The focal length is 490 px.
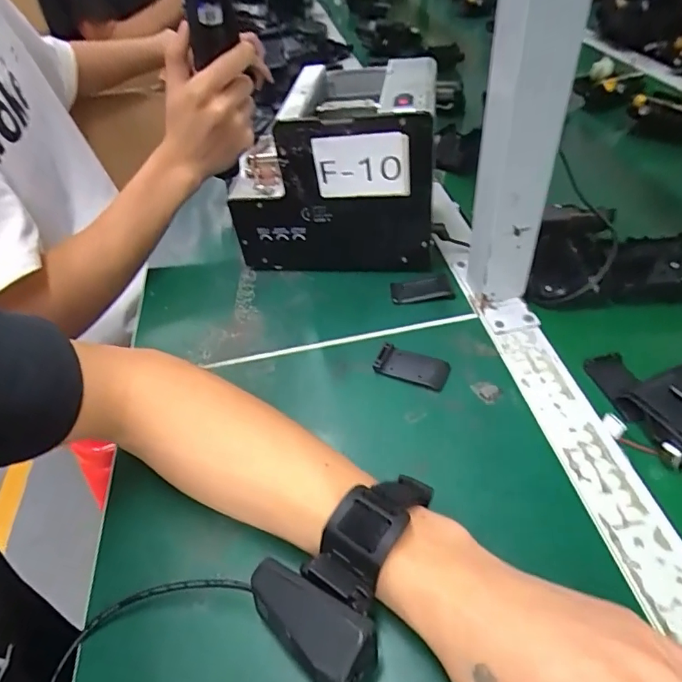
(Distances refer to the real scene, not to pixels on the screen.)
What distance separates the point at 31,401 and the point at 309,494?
15.9 cm

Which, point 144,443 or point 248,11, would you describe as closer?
point 144,443

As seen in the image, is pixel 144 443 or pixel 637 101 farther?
pixel 637 101

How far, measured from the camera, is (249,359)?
0.404 meters

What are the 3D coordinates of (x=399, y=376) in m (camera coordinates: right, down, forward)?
(0.045, 0.027, 0.375)

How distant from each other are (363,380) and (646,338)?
0.262 metres

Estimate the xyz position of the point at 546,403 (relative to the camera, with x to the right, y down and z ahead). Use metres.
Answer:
(0.146, 0.045, 0.346)

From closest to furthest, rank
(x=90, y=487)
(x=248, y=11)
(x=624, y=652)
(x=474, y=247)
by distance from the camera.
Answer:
(x=624, y=652)
(x=474, y=247)
(x=90, y=487)
(x=248, y=11)

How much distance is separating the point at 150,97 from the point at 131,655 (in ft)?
2.730

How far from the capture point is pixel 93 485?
0.752 metres

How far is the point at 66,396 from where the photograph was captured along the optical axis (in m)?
0.280

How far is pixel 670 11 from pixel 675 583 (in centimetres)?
84.5

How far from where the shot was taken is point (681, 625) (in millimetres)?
249

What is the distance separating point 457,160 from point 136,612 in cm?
54.8

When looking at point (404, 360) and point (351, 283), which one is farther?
point (351, 283)

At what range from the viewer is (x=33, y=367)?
27.2 centimetres

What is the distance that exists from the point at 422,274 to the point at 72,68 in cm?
64.3

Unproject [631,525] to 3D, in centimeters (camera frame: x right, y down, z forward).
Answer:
(16.9, 10.7, 28.3)

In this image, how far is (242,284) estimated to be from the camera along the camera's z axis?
1.563 ft

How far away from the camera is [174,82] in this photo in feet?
1.504

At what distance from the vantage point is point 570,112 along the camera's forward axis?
742mm

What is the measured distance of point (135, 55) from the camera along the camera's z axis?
77.5 centimetres

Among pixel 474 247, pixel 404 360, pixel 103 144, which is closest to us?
pixel 404 360
